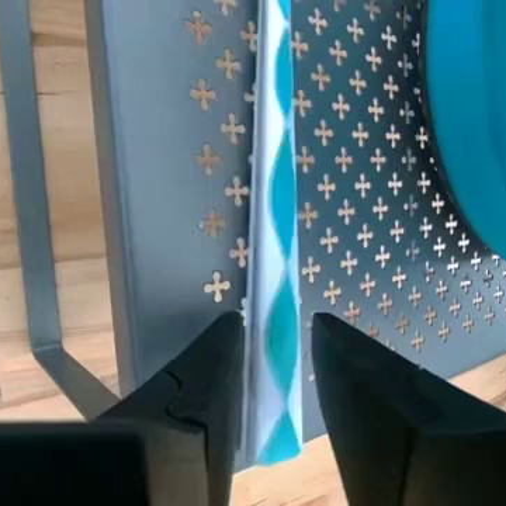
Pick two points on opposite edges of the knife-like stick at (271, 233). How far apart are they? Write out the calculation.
Physical size ~ 1.2 cm
Endpoints: (250, 233), (297, 233)
Size in pixels = 297 - 250 = 47 px
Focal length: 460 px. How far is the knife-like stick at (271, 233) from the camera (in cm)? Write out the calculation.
Depth = focal length * physical size / size in pixels = 460 * 1.2 / 47 = 11.7 cm
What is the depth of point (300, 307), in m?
0.129
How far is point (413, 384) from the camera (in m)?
0.070
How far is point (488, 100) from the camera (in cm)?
12.6
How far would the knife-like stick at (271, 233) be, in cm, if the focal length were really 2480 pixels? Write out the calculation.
Depth = focal length * physical size / size in pixels = 2480 * 1.2 / 47 = 63.3 cm
